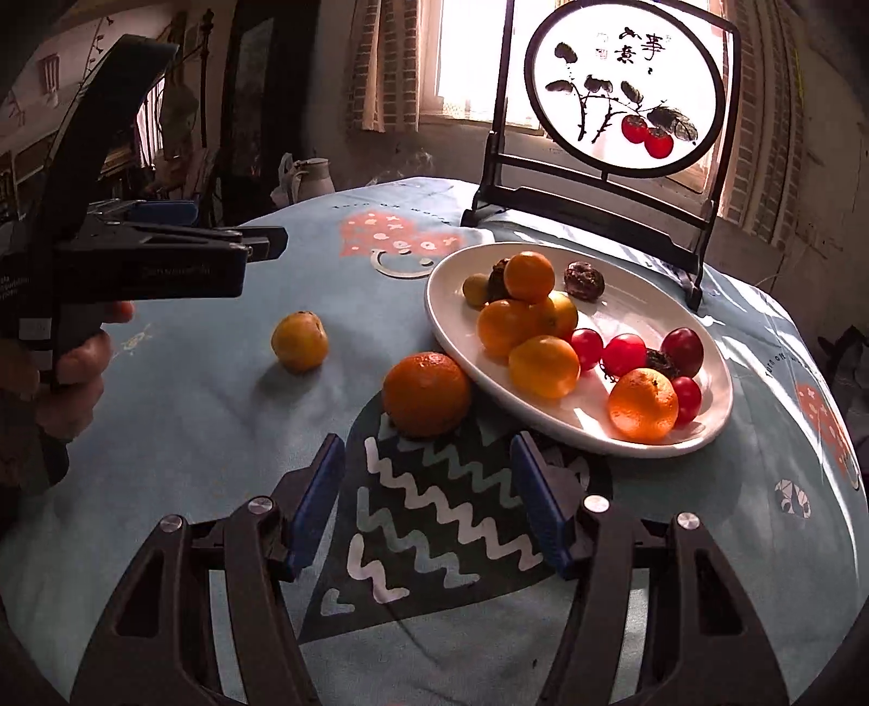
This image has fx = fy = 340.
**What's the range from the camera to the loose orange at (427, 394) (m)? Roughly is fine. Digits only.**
0.16

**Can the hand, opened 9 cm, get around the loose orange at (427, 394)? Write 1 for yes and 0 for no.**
1

